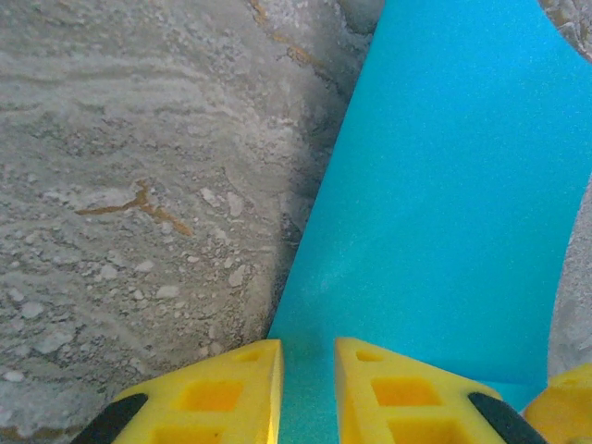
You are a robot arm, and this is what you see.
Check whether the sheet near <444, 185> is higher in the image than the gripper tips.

yes

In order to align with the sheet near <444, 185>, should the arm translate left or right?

right

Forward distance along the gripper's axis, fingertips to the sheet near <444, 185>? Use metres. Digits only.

0.031

